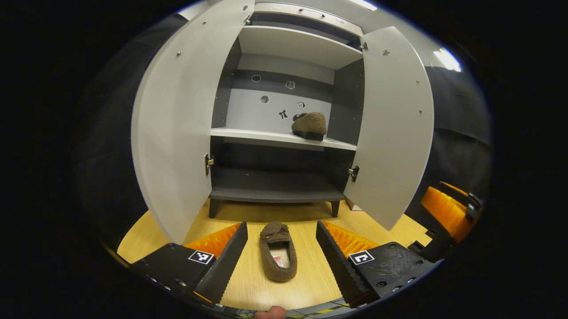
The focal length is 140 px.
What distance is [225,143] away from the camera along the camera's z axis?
23.33 inches

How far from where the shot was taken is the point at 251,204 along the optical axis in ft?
1.70

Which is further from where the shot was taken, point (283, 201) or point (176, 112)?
point (283, 201)

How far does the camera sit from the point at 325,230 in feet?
0.39

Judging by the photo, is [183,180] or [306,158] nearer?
[183,180]

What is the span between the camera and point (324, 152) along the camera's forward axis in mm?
661

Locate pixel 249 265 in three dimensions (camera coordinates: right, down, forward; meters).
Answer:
(-0.083, 0.288, 0.252)

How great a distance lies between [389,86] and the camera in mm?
263

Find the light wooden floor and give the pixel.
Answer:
(310, 283)

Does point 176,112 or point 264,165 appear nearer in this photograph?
point 176,112

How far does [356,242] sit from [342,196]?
378 millimetres

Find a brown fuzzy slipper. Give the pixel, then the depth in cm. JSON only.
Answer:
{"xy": [278, 251], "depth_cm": 28.2}

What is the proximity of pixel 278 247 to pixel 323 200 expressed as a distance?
210mm

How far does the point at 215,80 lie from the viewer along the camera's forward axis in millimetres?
264

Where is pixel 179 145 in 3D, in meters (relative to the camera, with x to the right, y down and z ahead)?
(-0.167, -0.030, 0.184)

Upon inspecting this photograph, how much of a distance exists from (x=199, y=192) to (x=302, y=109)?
0.59m

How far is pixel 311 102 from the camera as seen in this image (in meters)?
0.63

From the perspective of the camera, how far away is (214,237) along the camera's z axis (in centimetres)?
10.1

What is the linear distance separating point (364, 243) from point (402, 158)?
0.27m

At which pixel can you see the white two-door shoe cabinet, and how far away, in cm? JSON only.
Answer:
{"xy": [177, 133], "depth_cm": 17.0}
